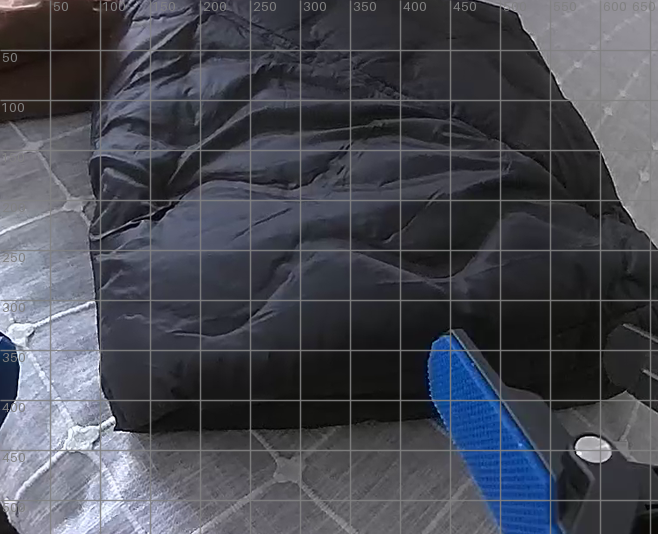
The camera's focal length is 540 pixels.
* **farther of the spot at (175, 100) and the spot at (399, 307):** the spot at (175, 100)
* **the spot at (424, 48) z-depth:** 233 millimeters
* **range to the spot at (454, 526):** 242 millimeters
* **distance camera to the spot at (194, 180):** 186 millimeters
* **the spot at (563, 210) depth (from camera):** 197 millimeters
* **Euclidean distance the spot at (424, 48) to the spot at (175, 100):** 118 millimeters
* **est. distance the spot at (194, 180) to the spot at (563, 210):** 144 millimeters
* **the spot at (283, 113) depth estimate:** 196 millimeters
